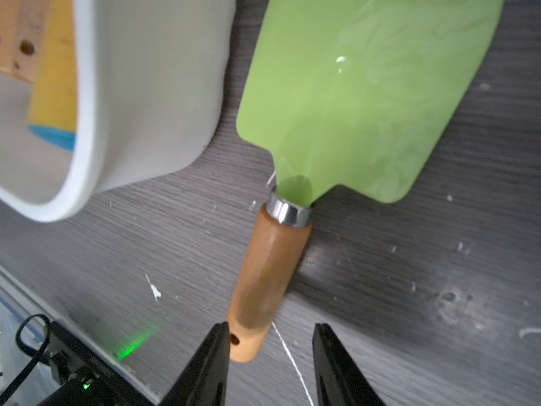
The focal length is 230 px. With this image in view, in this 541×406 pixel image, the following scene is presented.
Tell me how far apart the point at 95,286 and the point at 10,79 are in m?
0.160

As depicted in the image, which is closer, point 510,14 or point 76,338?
point 510,14

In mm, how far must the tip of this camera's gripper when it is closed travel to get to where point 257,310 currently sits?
12

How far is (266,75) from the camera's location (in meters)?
0.091

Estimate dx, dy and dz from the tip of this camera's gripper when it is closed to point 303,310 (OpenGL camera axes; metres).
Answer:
(0.014, 0.000, -0.021)

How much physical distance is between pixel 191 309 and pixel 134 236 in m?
0.064

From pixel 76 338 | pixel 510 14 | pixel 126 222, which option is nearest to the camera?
pixel 510 14

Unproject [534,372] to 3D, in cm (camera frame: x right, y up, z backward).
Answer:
(9.3, -5.5, -7.8)

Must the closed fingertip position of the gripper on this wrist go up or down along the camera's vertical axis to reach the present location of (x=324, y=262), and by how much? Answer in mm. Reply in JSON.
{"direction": "up", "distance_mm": 26}

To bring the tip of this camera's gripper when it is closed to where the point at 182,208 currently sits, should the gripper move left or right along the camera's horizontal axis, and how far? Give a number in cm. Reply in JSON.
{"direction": "left", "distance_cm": 5.6}

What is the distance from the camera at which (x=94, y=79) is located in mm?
51

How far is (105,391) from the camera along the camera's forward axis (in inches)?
8.63

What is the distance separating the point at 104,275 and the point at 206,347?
16.9cm

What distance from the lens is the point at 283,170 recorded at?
95 millimetres

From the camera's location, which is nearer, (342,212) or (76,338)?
(342,212)

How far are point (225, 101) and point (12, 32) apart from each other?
113mm

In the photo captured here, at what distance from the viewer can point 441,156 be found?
0.076 metres

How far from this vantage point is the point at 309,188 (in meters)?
0.091

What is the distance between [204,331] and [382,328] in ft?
0.375

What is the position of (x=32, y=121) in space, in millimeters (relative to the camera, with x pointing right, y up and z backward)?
(-75, 24, -73)

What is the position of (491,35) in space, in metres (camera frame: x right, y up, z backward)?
(0.063, 0.044, -0.063)

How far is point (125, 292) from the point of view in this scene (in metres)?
0.190

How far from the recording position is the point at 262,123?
9.6 cm

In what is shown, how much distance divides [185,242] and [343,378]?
11.2 centimetres

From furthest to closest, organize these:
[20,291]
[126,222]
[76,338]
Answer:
1. [20,291]
2. [76,338]
3. [126,222]

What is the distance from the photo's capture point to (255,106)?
0.314 ft
